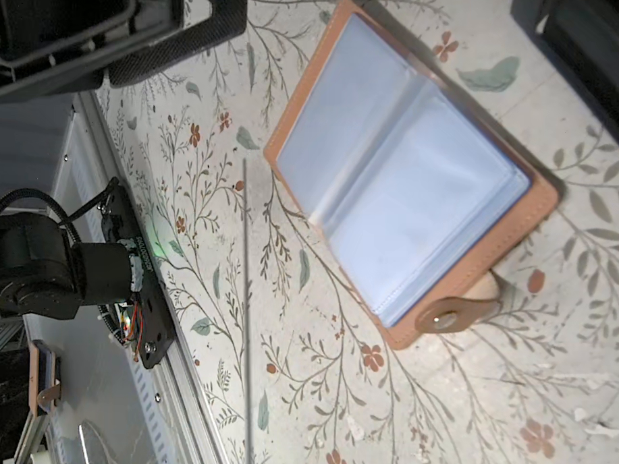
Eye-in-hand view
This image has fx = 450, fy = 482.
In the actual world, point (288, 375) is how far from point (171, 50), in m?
Straight line: 0.210 meters.
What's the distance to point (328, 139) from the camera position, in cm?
Point (328, 139) sits about 27.5 centimeters away.
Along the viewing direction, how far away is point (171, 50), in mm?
Looks like 184 millimeters.
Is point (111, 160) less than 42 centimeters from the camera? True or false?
False.
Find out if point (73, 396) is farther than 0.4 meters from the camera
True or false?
True.
